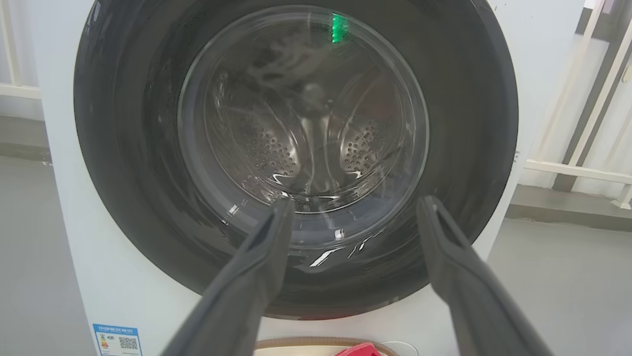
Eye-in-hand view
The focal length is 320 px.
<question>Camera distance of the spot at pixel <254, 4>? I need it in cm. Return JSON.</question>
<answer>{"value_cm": 31.5}</answer>
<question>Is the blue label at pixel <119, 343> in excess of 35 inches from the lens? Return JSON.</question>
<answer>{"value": false}</answer>
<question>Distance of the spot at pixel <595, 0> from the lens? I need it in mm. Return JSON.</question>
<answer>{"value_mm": 1028}</answer>
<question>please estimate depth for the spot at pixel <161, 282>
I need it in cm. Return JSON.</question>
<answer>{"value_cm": 47.9}</answer>
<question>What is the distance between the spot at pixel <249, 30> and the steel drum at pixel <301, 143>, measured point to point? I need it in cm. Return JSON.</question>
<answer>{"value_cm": 15.2}</answer>
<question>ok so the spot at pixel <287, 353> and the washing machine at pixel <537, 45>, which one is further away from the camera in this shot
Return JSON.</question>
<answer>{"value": "spot at pixel <287, 353>"}</answer>
